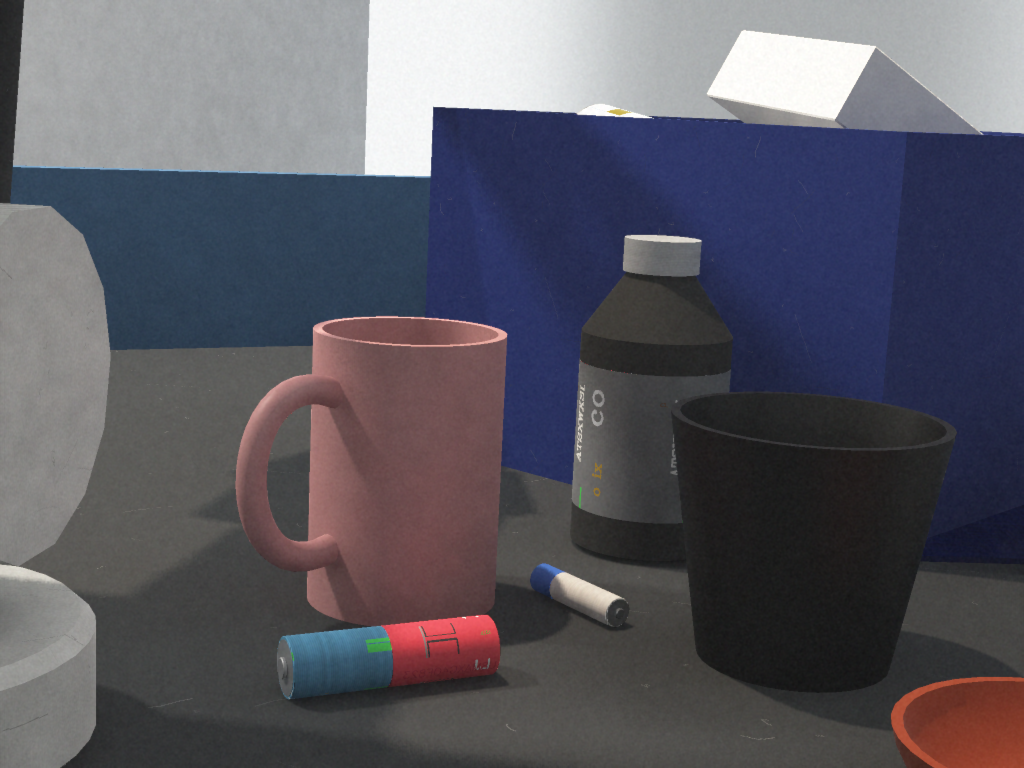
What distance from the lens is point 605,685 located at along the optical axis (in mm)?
467

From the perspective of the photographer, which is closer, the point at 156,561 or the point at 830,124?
the point at 156,561

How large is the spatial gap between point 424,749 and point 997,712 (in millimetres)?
156

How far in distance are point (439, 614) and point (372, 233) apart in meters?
0.62

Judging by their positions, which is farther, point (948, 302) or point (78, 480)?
point (948, 302)

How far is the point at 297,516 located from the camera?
63.7 centimetres

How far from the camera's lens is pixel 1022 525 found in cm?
66.9

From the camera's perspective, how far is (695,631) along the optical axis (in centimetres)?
49.6

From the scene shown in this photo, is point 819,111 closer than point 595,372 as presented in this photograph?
No

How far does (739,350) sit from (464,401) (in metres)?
0.18

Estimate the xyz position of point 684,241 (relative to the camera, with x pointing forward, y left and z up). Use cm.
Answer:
(58.9, -6.7, 5.5)

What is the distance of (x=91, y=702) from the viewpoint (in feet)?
1.32

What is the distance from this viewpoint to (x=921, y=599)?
0.57 metres

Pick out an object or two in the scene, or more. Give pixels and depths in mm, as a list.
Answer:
- bottle (635,394): 580 mm
- mug (389,469): 499 mm

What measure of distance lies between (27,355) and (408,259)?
2.466 ft

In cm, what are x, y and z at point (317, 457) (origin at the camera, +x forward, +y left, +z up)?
(51.6, 6.6, -2.5)

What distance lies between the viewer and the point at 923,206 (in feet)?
1.95

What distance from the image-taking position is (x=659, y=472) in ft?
1.92
